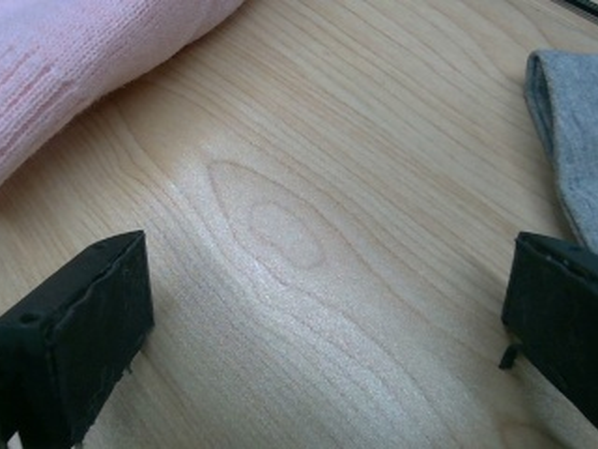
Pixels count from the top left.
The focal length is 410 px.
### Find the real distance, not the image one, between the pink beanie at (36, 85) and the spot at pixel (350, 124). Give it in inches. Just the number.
3.5

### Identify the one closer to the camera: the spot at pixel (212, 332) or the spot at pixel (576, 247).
spot at pixel (576, 247)

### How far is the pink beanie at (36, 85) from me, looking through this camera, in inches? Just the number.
4.1

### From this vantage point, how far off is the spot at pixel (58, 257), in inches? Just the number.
4.1

